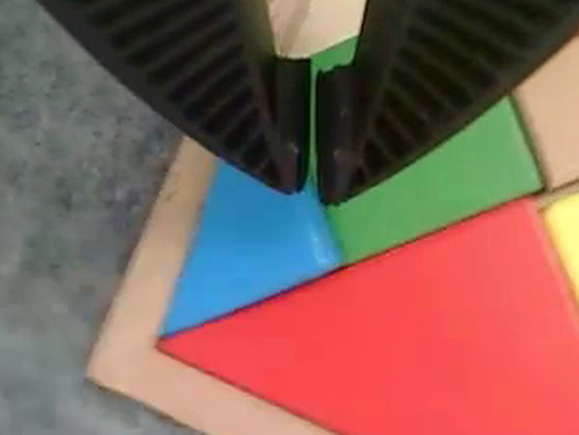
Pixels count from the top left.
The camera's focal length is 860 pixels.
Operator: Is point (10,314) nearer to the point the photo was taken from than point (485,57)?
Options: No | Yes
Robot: No
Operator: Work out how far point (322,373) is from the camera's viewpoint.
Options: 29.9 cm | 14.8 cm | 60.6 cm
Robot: 14.8 cm
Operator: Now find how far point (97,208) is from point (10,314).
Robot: 2.7 cm.
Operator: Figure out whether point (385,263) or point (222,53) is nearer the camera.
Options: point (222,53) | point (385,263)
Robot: point (222,53)
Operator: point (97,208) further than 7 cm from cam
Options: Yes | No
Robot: Yes
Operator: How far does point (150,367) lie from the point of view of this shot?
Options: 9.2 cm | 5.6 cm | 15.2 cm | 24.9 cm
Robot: 15.2 cm
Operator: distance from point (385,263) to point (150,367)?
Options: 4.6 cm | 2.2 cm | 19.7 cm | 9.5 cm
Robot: 4.6 cm
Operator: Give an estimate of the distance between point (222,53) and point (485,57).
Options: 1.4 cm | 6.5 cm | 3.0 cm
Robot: 3.0 cm
